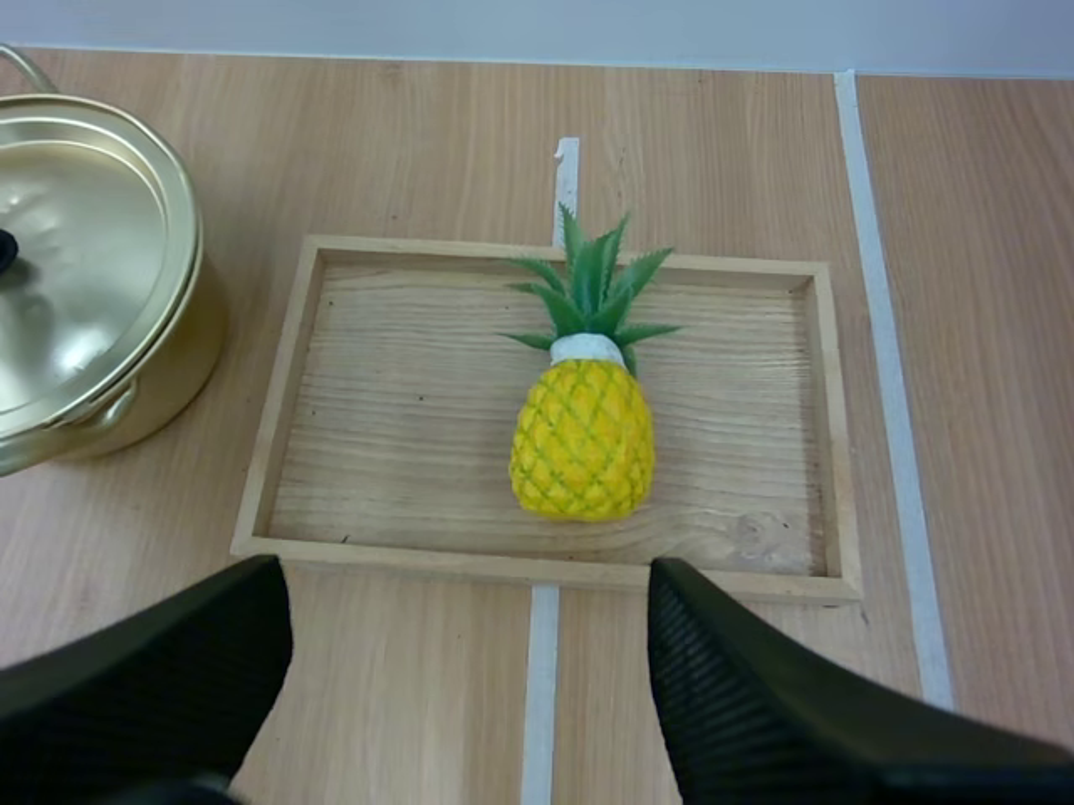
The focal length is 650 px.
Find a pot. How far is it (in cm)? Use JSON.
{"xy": [113, 317], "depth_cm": 25.7}
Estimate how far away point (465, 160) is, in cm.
37.0
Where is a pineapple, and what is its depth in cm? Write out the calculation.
Position in the image: (583, 451)
Endpoints: (580, 518), (599, 237)
Apparent size = sqrt((599 - 580)^2 + (518 - 237)^2) = 282 px
True size: about 11.1 cm
Distance = focal length * true size / apparent size = 650 * 11.1 / 282 = 25.6 cm
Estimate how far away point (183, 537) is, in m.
0.296
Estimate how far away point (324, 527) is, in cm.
28.8
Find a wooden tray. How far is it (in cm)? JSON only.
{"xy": [396, 389], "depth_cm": 31.1}
